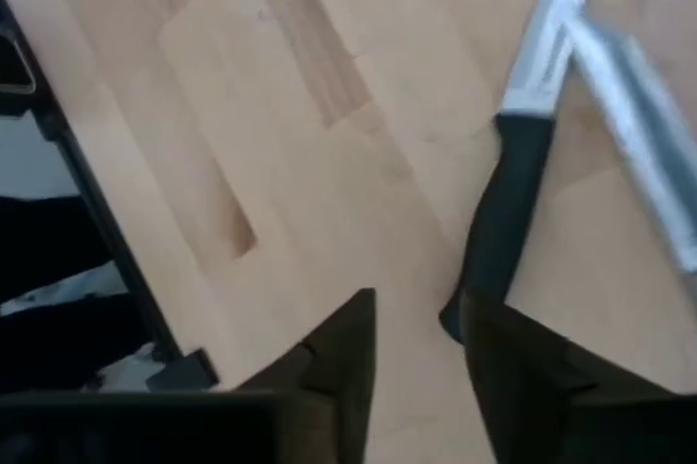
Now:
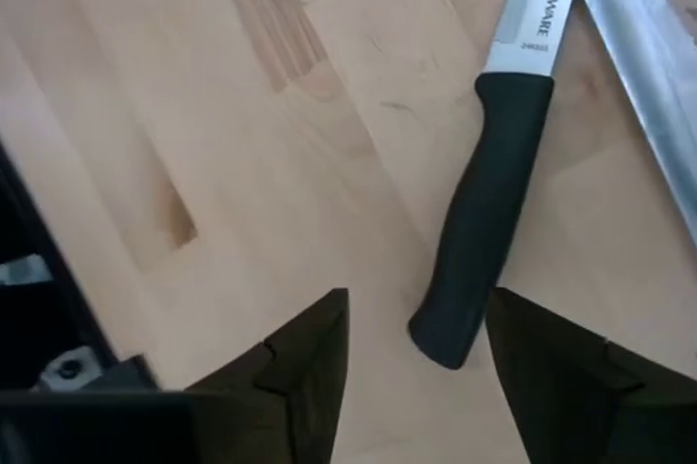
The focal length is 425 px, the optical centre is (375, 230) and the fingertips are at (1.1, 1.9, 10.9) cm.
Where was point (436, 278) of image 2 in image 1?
[462, 279]
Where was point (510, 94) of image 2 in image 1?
[521, 129]
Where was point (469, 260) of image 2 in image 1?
[490, 261]
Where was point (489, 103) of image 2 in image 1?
[504, 135]
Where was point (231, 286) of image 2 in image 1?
[285, 287]
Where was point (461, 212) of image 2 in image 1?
[483, 223]
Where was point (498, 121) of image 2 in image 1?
[511, 151]
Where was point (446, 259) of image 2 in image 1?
[470, 263]
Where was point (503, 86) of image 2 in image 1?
[515, 122]
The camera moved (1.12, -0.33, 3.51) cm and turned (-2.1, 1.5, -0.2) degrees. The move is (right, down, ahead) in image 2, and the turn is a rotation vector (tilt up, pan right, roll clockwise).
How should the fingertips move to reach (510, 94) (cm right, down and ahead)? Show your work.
In image 1: (521, 129)
Lens distortion: small
With the camera's turn undone = (521, 129) rotated by (2.1, -1.5, 0.2) degrees = (510, 114)
Disparity in y = 114 - 94 = 20 px
Pixels from centre = 114 - 230 = -116 px
Depth = (focal length · move down - pixels from centre · move ahead) / disparity = (425 · (-0.33) - (-116) · 3.51) / 20 = (-140.25 - (-407.16)) / 20 = 266.91 / 20 = 13.3 cm
Right of the camera = (x - centre x) · depth / focal length = (510 - 375) · 13.3 / 425 = 4.2 cm
Down from the camera = (y - centre y) · depth / focal length = (94 - 230) · 13.3 / 425 = -4.3 cm
Offset = (right, down, depth) - fingertips = (4.2, -4.3, 13.3) - (1.1, 1.9, 10.9) = (3.1, -6.2, 2.4) cm
Would the fingertips close on that exact spot? no
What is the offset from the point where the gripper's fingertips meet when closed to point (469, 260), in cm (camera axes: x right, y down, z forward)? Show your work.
In image 1: (490, 261)
Lens distortion: small
With the camera's turn undone = (490, 261) rotated by (2.1, -1.5, 0.2) degrees = (478, 246)
Disparity in y = 246 - 260 = -14 px
Pixels from centre = 246 - 230 = 16 px
Depth = (focal length · move down - pixels from centre · move ahead) / disparity = (425 · (-0.33) - 16 · 3.51) / (-14) = (-140.25 - 56.16) / (-14) = -196.41 / (-14) = 14.0 cm
Right of the camera = (x - centre x) · depth / focal length = (469 - 375) · 14.0 / 425 = 3.1 cm
Down from the camera = (y - centre y) · depth / focal length = (260 - 230) · 14.0 / 425 = 1.0 cm
Offset = (right, down, depth) - fingertips = (3.1, 1.0, 14.0) - (1.1, 1.9, 10.9) = (2.0, -0.9, 3.1) cm
Would the fingertips close on that exact spot? no
